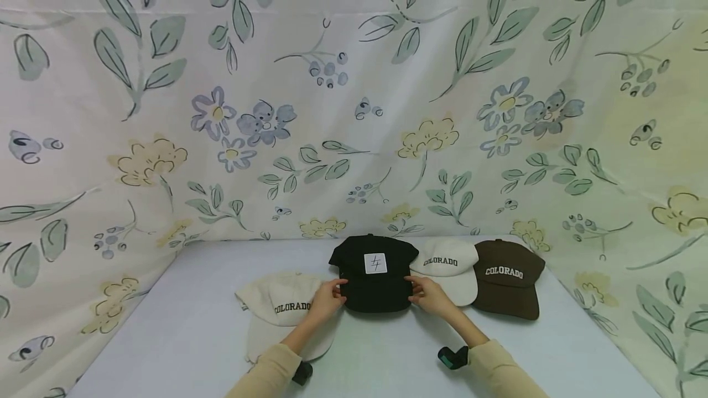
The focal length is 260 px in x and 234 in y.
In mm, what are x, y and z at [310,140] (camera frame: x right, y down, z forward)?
(-96, -143, 567)

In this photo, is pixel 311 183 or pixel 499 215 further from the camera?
pixel 499 215

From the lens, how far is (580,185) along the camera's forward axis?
1.841 feet

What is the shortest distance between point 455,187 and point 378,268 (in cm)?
30.4

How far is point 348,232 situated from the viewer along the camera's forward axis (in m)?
0.767

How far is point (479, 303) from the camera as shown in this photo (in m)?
0.572

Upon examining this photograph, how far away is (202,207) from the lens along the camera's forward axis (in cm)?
65.4

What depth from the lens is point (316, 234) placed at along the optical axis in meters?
0.763

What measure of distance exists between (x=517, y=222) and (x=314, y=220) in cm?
58.8

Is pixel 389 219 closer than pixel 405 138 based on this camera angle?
No

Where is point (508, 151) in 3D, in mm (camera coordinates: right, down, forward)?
(365, -126, 614)

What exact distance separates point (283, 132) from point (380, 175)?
24.6 cm

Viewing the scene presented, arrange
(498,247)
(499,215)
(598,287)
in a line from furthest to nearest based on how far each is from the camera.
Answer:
(499,215), (498,247), (598,287)

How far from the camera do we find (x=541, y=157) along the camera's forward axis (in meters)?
0.622

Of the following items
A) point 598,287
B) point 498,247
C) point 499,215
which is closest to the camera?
point 598,287

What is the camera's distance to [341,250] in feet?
2.170

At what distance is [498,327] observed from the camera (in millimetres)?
525

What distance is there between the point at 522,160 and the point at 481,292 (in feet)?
1.189

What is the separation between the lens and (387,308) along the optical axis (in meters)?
0.563

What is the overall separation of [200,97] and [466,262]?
685mm

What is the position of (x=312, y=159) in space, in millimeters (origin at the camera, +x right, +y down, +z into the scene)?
(-95, -99, 582)

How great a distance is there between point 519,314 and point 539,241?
257 millimetres
